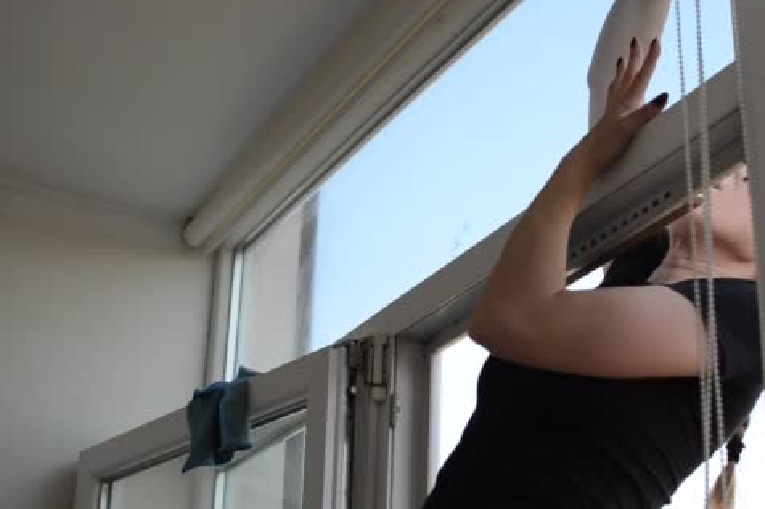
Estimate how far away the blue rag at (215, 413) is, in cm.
363.0
